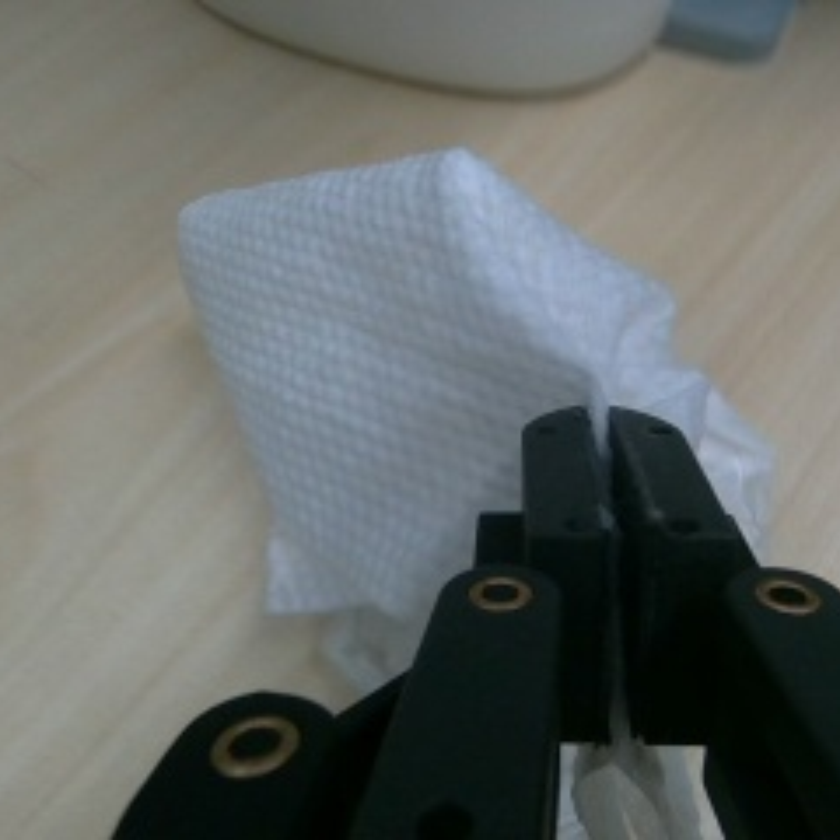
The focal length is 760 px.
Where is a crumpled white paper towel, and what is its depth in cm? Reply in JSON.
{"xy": [397, 351], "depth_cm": 13.6}
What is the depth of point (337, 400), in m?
0.14
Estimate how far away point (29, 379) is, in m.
0.18
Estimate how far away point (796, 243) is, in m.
0.21
